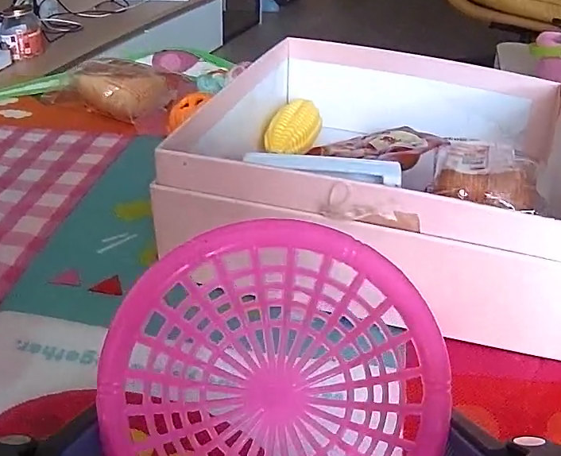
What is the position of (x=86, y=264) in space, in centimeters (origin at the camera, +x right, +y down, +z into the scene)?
(-9.9, 1.8, 29.3)

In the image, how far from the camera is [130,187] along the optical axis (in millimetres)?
356

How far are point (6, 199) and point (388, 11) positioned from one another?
298.8 centimetres

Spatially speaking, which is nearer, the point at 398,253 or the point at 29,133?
the point at 398,253

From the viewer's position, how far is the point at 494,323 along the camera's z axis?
0.240 m

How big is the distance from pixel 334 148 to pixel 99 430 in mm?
300

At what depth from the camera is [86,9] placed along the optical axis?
1.863m

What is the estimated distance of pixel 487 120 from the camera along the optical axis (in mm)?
386

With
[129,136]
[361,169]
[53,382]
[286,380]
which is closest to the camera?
[286,380]

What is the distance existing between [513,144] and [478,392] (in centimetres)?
21.9

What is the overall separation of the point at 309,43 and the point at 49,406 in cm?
29.1

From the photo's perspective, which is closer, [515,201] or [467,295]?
[467,295]

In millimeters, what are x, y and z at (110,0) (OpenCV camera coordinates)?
(-615, -838, 1994)

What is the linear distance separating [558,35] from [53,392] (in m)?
0.981

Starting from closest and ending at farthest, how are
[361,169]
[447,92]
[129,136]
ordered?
[361,169] < [447,92] < [129,136]

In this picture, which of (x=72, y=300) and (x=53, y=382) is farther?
(x=72, y=300)

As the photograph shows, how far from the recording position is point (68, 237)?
31.2cm

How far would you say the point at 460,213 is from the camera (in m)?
0.222

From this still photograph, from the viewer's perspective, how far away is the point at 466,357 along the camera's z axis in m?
0.243

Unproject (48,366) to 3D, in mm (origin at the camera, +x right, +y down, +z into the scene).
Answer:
(-98, 58, 233)

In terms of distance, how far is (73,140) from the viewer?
1.362 feet

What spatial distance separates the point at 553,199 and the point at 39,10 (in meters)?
1.786

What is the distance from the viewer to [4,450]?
0.271ft
